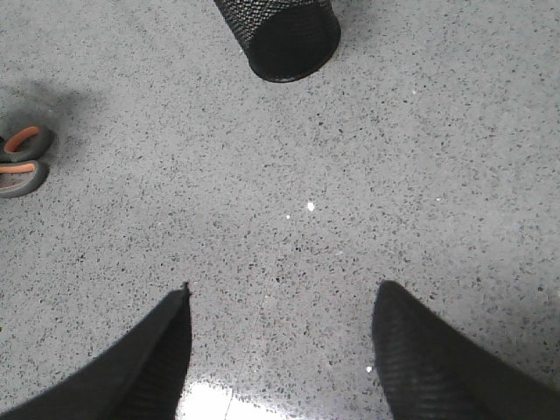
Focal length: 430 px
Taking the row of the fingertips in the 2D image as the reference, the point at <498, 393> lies below it.
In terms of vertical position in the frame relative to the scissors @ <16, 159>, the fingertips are further down.
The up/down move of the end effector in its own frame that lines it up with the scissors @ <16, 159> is 1.5 inches down.
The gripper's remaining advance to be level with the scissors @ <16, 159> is 12.2 inches.
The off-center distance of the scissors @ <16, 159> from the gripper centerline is 10.0 inches left.
